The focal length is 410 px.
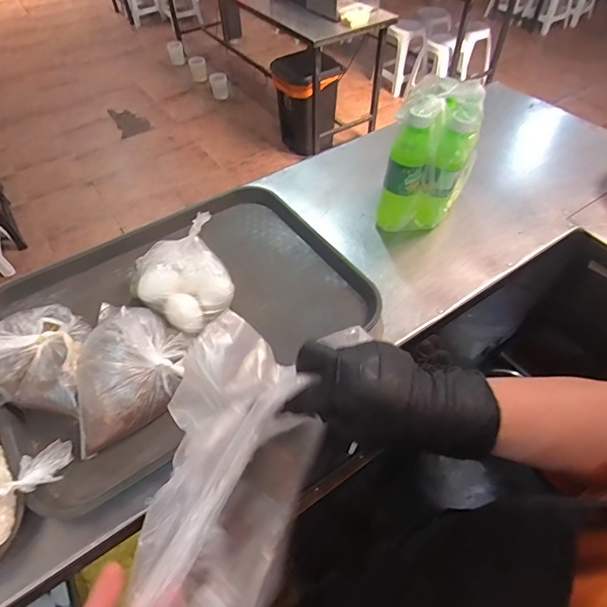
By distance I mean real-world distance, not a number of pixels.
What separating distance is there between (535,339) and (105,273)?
3.136 ft

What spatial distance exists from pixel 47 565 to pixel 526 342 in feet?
3.363

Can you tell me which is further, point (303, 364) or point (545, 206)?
point (545, 206)

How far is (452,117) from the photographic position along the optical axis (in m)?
0.531

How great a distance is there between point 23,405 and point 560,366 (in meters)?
1.095

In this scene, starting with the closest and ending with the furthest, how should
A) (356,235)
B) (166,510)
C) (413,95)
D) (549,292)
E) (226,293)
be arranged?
(166,510) < (226,293) < (413,95) < (356,235) < (549,292)

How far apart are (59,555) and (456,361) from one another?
81.1 cm

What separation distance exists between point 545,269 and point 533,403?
644 mm

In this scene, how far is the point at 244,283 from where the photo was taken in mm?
606

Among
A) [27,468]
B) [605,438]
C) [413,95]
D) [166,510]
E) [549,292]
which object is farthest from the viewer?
[549,292]

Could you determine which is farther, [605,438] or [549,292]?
[549,292]

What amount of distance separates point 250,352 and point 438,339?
0.671 metres

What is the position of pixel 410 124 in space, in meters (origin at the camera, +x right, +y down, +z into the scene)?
(0.141, -0.235, 0.542)

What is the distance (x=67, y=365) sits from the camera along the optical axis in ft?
1.413

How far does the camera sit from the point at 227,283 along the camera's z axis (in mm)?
522

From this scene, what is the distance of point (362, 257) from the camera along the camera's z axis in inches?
24.67

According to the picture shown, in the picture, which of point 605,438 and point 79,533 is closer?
point 605,438

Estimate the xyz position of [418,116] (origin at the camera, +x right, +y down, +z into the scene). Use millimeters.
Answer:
(149, -241, 531)

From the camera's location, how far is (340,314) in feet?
1.806

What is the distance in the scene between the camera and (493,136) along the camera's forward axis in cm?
107.5

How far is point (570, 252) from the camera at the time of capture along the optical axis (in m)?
0.822

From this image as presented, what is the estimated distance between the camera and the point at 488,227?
65.4 cm

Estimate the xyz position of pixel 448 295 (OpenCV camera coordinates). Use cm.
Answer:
(20.0, -1.0, 56.8)
